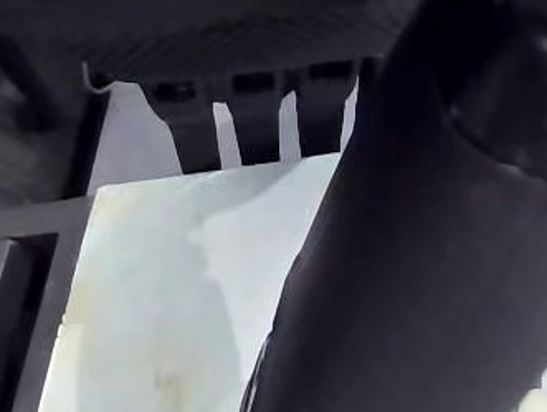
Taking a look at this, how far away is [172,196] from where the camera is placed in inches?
8.23

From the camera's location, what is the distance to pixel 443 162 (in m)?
0.052

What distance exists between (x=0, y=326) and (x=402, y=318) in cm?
21.8

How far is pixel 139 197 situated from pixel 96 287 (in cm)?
4.0

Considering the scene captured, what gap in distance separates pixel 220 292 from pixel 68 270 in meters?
0.080

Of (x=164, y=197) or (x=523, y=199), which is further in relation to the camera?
(x=164, y=197)

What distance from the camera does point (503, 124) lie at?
0.048 meters

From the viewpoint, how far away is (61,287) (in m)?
0.217

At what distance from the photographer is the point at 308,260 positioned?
2.71 inches

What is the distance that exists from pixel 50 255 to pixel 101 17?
203 millimetres

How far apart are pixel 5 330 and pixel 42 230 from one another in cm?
4.6

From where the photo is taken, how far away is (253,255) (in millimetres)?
178

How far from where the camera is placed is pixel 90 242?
22.0 cm

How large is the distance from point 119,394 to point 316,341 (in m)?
0.136

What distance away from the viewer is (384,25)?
7.0cm

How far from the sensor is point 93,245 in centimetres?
21.8

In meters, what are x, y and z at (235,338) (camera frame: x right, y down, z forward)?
(-0.012, 0.044, 0.168)

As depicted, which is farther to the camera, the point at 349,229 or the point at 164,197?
the point at 164,197

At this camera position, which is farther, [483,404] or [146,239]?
[146,239]

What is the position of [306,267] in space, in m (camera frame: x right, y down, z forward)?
(0.005, 0.009, 0.069)

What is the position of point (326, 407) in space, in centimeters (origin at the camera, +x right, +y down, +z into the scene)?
(0.8, 2.8, 7.0)
